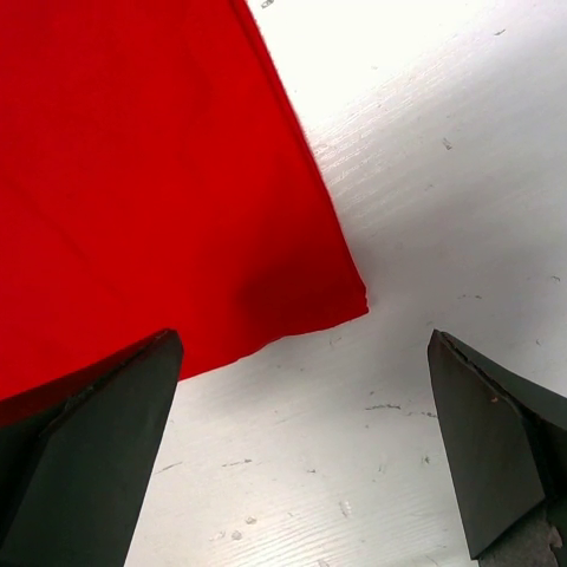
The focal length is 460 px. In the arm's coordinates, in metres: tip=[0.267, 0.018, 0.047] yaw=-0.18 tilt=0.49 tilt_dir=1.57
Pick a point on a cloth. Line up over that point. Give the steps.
Cloth: at (136, 194)
Spot straight below the gripper: (317, 295)
Error right in the picture ≈ -0.068 m
Error up in the picture ≈ 0.038 m
Picture right, in the arm's axes = (cos(yaw), sin(yaw)) = (cos(-0.18), sin(-0.18)) = (0.984, -0.179)
Picture up, in the arm's axes = (-sin(yaw), cos(yaw)) = (0.179, 0.984)
Move = error right × picture right + error up × picture up = -0.068 × (0.984, -0.179) + 0.038 × (0.179, 0.984) = (-0.060, 0.050) m
Goal = tip + move = (0.267, 0.018) + (-0.060, 0.050) = (0.207, 0.068) m
Distance to move = √((-0.060)² + 0.050²) = 0.078 m
Lined up already (within 0.02 m)? 0.078 ≥ 0.02, so no
